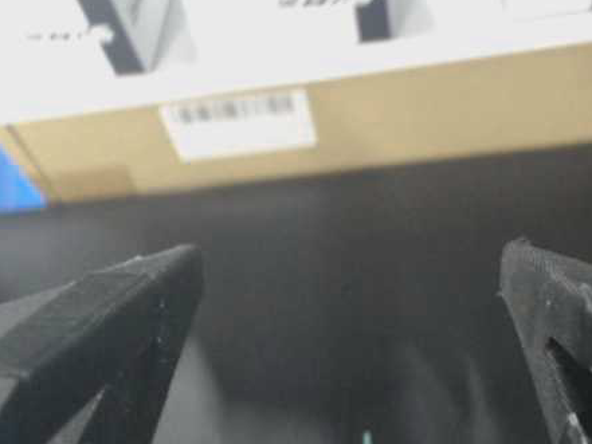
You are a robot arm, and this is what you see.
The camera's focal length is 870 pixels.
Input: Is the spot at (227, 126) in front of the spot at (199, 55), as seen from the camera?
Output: No.
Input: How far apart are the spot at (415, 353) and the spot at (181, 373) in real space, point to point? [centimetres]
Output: Around 10.8 centimeters.
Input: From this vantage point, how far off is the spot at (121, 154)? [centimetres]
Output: Around 44.7 centimeters.
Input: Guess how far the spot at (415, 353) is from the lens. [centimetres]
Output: Around 39.1 centimeters.
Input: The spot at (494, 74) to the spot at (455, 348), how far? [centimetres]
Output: Around 12.7 centimeters.
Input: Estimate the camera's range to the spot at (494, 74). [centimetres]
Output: Around 39.9 centimeters.
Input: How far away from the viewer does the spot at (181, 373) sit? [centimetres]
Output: Around 40.6 centimeters.
